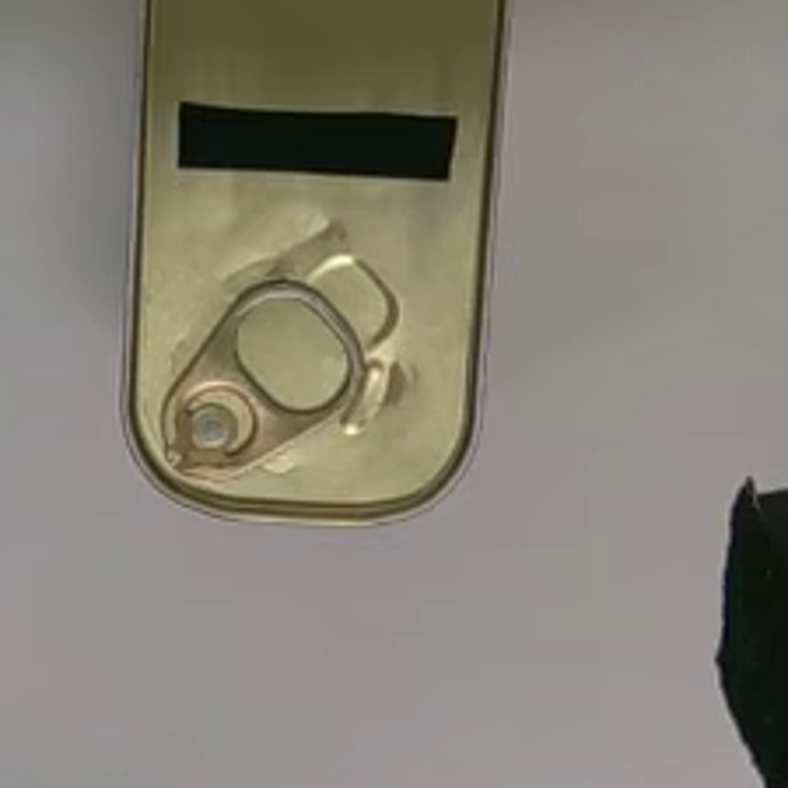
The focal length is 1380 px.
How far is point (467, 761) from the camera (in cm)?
27.8
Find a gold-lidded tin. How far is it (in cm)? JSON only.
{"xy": [323, 54], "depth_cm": 21.4}
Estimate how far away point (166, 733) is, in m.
0.272
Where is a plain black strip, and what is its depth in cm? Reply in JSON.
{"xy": [222, 138], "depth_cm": 21.4}
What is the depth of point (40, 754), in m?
0.271
